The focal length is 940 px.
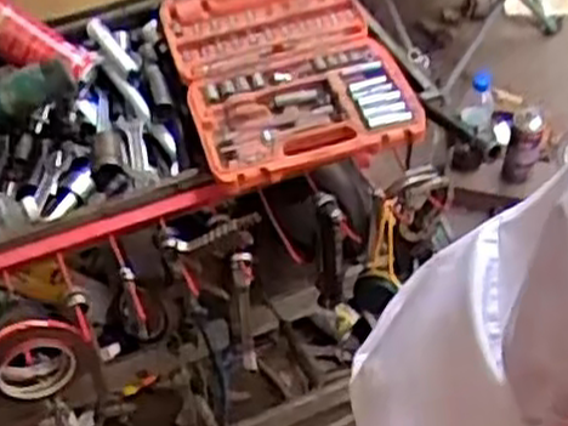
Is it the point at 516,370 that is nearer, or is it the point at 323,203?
the point at 516,370

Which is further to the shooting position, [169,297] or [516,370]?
[169,297]

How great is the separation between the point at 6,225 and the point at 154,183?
16.6 cm

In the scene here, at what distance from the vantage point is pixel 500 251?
0.342 metres

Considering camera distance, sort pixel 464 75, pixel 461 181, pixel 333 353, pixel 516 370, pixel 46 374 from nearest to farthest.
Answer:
pixel 516 370 → pixel 46 374 → pixel 333 353 → pixel 461 181 → pixel 464 75

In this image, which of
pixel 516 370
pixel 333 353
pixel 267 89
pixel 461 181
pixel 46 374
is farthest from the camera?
pixel 461 181

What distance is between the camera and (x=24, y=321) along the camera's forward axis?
3.085ft

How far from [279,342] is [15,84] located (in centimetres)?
72.3

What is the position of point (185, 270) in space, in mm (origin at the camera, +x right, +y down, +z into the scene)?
(-109, 63, 1038)

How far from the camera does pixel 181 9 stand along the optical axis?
117.6cm

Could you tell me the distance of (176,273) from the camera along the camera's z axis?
1.038 metres

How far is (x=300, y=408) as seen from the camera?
5.126 ft

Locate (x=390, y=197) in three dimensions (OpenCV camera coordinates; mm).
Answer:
(124, -18, 1104)

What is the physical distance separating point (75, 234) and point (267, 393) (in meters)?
0.703

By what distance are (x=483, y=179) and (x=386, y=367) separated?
1600 millimetres

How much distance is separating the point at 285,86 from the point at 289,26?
9.5cm

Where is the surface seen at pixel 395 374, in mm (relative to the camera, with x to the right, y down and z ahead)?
(42, 60, 354)

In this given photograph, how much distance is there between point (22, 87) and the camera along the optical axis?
1053 millimetres

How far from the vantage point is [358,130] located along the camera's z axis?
3.422ft

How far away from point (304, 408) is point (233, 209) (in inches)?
21.25

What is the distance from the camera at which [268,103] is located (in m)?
1.098

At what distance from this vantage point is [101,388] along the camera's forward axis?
44.09 inches
